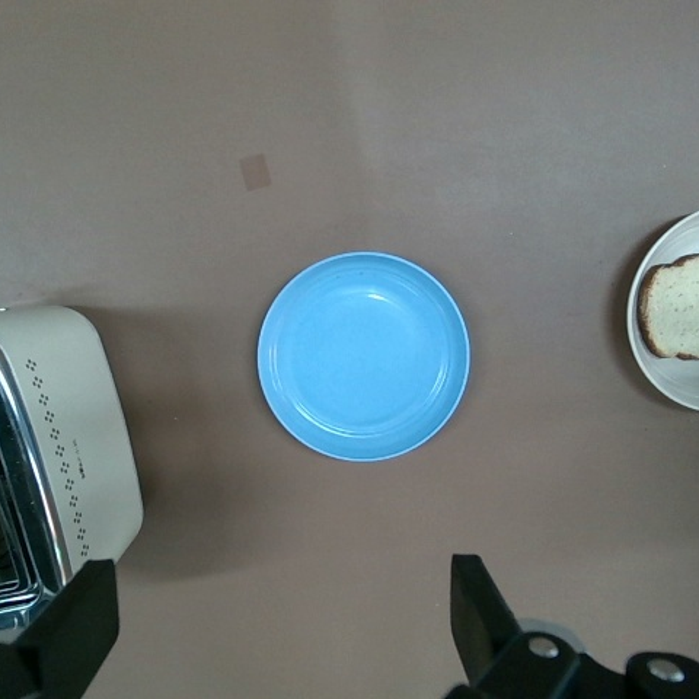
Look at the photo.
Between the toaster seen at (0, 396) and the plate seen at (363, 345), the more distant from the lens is the plate.
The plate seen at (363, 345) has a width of 200 millimetres.
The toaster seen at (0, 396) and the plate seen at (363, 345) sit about 308 millimetres from each other.
